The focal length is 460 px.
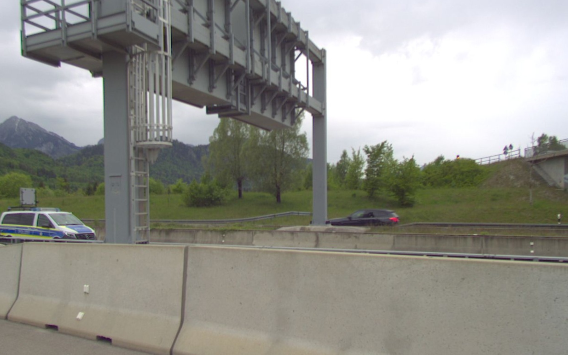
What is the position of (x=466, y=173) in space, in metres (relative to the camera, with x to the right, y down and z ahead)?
(22.67, -0.38, 60.81)

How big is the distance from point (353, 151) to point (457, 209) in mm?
22871

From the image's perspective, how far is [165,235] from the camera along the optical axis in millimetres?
25548

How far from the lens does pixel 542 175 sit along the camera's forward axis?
5906 centimetres

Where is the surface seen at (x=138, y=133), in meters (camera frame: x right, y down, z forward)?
(-2.97, -0.87, 9.18)

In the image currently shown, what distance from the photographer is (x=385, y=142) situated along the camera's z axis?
5376 centimetres

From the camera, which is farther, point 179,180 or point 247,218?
point 179,180

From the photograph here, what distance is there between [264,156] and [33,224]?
3262 cm

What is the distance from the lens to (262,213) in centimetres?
4845

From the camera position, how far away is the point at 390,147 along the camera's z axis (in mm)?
64848

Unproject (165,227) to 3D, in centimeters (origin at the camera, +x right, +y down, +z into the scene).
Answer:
(-725, 294, 2724)

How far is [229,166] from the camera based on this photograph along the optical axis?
58.7 metres

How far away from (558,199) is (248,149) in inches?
1305

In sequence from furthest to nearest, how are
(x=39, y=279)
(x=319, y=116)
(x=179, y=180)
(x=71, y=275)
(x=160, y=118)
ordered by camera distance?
1. (x=179, y=180)
2. (x=319, y=116)
3. (x=160, y=118)
4. (x=39, y=279)
5. (x=71, y=275)

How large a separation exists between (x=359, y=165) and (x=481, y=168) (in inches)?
653

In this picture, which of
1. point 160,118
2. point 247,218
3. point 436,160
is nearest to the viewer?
point 160,118

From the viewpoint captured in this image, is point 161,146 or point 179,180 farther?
point 179,180

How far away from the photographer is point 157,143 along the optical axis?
29.0 ft

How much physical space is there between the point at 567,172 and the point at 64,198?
7169cm

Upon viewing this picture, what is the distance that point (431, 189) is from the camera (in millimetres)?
57294

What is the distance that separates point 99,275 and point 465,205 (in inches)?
2012

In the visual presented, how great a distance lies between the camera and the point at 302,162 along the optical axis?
5027 cm
